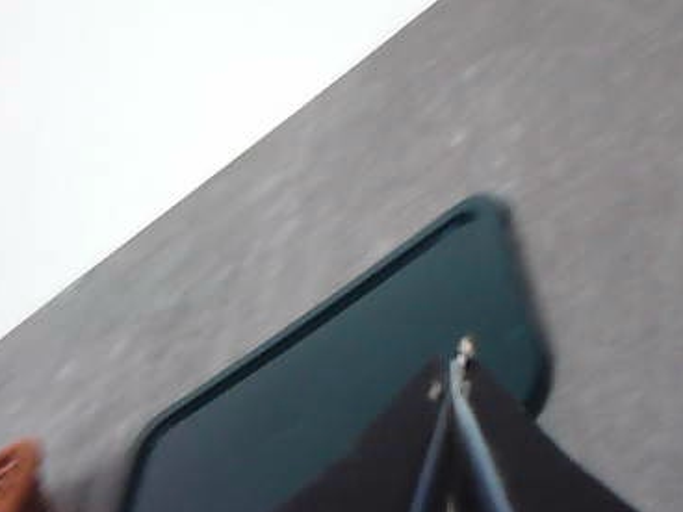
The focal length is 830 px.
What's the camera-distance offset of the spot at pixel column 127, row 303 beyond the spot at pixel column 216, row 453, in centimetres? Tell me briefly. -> Around 30.3cm, I think.
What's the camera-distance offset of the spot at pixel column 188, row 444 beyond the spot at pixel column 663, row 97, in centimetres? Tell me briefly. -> Around 9.0cm, I think.
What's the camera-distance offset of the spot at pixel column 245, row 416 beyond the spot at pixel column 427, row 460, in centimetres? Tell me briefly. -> Around 34.3cm, I think.
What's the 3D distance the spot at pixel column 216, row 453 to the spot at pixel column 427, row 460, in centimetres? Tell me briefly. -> Looks like 35.6cm.
